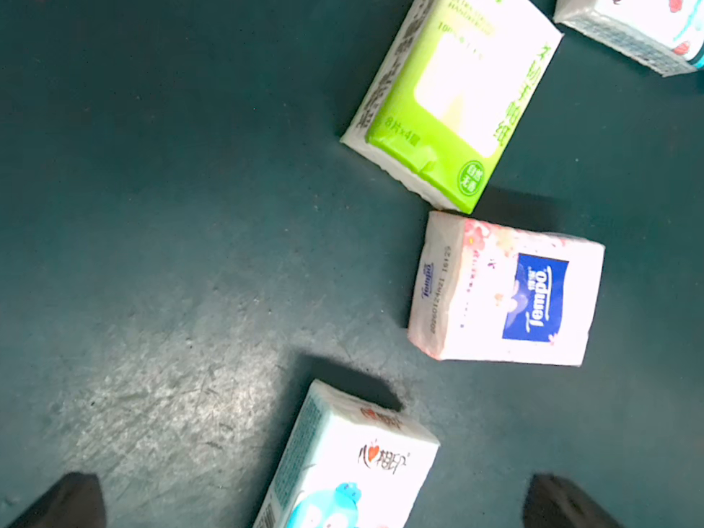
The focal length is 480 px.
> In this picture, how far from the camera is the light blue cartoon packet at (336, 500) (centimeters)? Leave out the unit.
18.1
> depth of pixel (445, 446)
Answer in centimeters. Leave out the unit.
23.1
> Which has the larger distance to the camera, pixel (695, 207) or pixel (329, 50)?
pixel (695, 207)
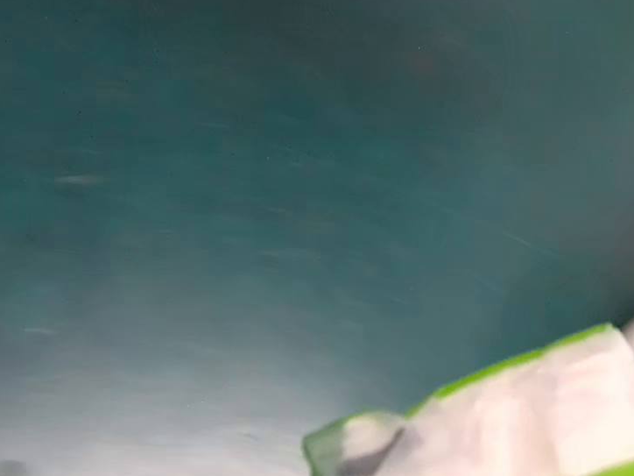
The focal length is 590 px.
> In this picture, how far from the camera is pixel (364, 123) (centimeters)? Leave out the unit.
19.1
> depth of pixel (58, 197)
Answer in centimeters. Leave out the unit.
17.7
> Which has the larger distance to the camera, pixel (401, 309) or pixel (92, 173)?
pixel (401, 309)
